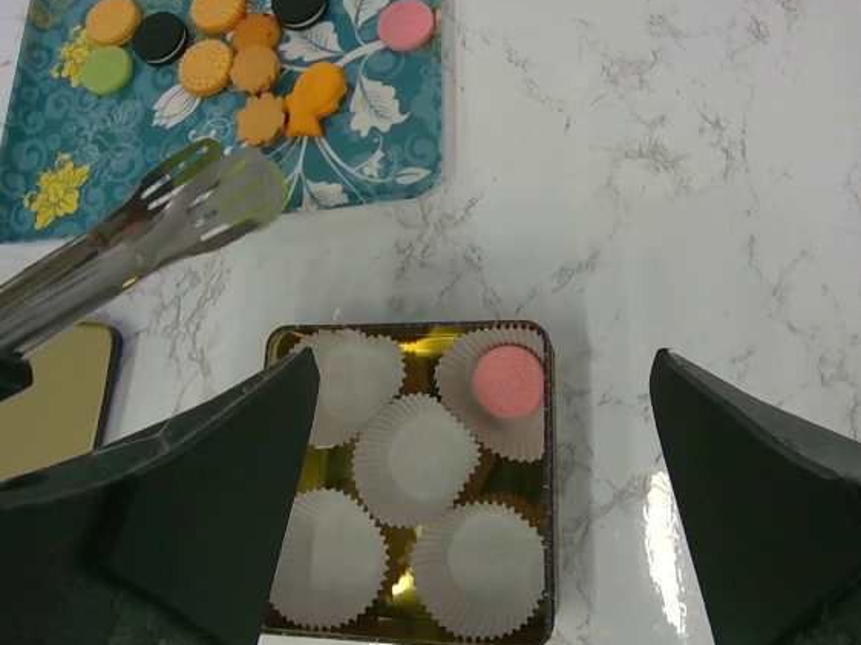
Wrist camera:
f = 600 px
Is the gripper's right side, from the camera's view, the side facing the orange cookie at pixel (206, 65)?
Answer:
no
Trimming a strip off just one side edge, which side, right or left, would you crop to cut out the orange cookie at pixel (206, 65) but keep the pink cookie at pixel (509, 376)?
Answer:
left
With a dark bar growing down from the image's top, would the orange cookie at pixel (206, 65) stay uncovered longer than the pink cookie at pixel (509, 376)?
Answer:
no
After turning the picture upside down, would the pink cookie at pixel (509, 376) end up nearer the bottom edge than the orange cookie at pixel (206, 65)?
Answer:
no
